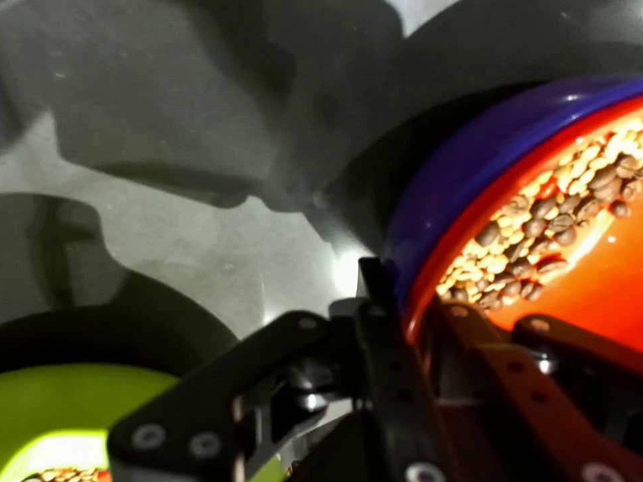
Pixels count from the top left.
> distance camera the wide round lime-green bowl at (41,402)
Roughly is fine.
0.15 m
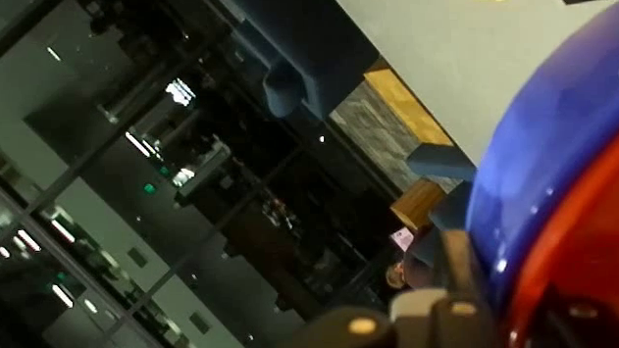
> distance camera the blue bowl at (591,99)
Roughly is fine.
0.12 m
